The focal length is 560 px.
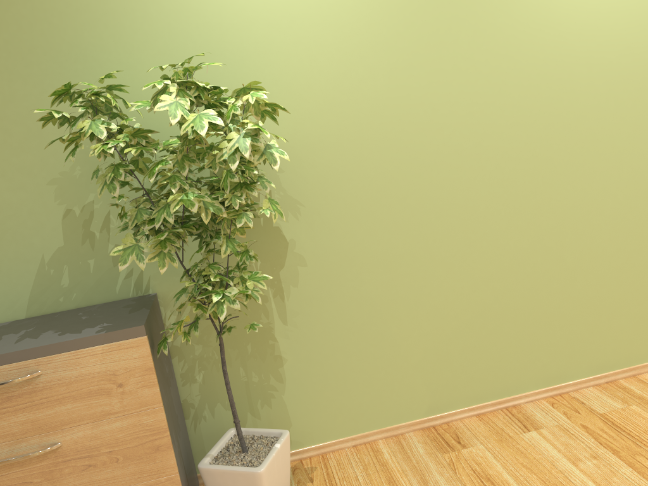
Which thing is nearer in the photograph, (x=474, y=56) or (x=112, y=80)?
(x=112, y=80)

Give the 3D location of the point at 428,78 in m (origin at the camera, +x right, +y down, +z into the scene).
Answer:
(0.48, -0.76, 2.59)

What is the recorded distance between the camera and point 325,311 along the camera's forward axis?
8.81ft

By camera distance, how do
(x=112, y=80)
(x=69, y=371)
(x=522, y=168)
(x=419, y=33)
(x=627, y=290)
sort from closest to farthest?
(x=69, y=371) → (x=112, y=80) → (x=419, y=33) → (x=522, y=168) → (x=627, y=290)

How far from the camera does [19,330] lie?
2.25 m

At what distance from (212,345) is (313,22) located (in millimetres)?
1521

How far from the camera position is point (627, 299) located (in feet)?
9.83

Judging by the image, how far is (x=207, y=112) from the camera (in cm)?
187

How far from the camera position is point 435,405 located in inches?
114

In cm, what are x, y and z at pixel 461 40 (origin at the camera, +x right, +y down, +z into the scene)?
(63, -93, 259)

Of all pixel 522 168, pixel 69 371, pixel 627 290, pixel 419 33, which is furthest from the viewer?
pixel 627 290

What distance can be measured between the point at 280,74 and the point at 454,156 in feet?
2.95

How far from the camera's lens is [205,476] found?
229 centimetres

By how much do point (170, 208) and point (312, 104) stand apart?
0.92 meters

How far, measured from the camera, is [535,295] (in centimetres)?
289

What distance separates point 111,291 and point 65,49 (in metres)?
1.03

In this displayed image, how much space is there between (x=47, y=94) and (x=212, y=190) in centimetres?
82

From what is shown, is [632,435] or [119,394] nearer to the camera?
[119,394]

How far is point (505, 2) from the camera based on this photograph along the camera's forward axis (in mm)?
2594

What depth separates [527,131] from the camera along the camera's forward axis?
2724 millimetres

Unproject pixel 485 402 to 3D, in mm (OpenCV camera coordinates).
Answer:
(847, 837, 2938)

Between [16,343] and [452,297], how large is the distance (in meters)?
1.93

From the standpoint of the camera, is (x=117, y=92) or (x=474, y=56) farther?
(x=474, y=56)
